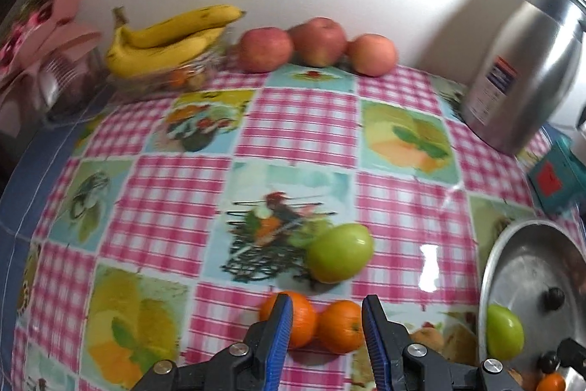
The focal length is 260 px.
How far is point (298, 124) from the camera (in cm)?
26.4
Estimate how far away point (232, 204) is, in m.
0.22
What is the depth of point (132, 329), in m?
0.16
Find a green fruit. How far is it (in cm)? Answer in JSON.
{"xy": [337, 254], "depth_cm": 17.4}
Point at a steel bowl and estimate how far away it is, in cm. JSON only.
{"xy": [533, 256], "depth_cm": 22.5}
